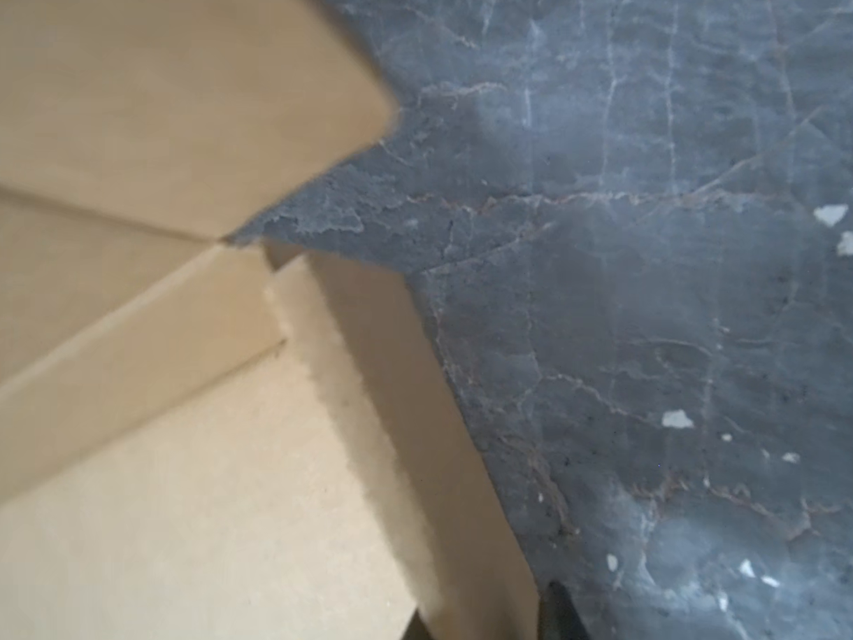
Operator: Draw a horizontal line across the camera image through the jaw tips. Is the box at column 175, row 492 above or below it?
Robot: Above
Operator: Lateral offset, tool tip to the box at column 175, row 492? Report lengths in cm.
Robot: Left by 9 cm
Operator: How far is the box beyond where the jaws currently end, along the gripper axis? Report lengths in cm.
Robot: About 4 cm
